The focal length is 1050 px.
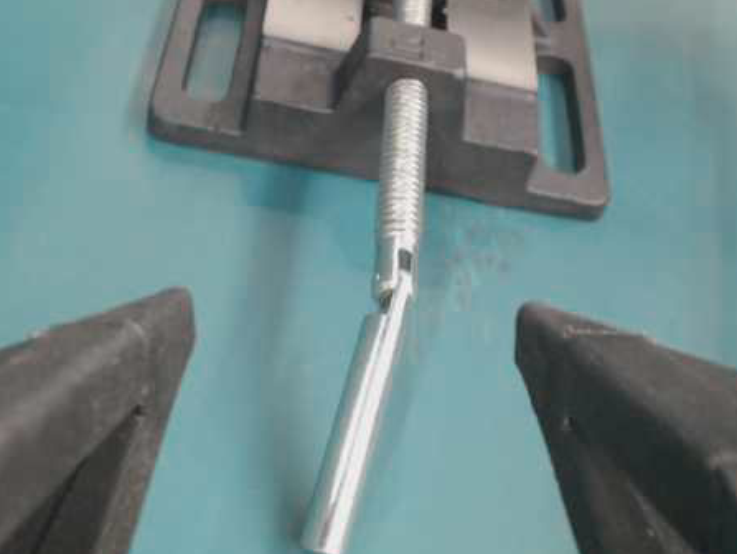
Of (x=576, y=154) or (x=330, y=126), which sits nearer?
(x=330, y=126)

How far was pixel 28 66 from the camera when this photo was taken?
361mm

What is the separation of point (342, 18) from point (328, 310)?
4.50 inches

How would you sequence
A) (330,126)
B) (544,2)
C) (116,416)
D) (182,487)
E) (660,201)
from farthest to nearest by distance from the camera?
(544,2)
(660,201)
(330,126)
(182,487)
(116,416)

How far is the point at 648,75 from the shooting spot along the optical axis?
446mm

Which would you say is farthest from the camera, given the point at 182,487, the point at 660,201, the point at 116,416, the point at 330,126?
the point at 660,201

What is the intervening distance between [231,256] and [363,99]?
0.217ft

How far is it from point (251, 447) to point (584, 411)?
0.164 metres

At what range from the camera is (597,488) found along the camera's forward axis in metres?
0.137

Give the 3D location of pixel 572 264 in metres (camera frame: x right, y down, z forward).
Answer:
(0.070, -0.004, 0.360)

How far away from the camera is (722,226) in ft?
1.287

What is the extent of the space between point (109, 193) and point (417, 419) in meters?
0.121

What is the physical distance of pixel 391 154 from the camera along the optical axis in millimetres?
311

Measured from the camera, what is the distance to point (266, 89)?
339 millimetres

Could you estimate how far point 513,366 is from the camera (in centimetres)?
32.4

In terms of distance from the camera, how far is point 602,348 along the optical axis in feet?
0.435

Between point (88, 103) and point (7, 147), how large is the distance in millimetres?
35

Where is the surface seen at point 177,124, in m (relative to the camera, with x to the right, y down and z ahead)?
(-0.063, -0.050, 0.344)

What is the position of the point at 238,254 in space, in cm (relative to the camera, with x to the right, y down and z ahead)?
(-4.1, -0.7, 32.7)

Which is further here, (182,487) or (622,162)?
(622,162)

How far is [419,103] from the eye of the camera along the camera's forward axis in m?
0.327

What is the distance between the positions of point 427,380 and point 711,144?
7.25 inches

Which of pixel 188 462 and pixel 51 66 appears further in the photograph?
pixel 51 66
